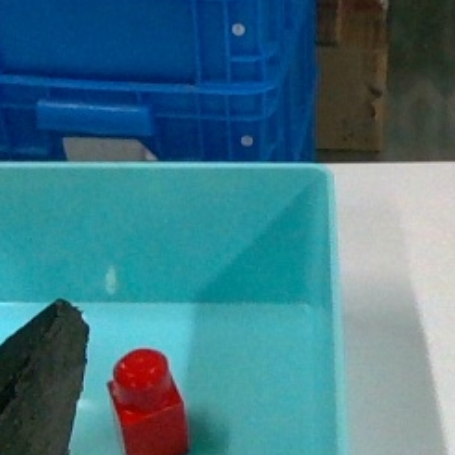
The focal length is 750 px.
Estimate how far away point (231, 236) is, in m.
0.451
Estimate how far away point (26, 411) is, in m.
0.079
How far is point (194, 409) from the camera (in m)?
0.404
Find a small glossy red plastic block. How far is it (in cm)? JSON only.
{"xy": [147, 402], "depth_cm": 35.3}
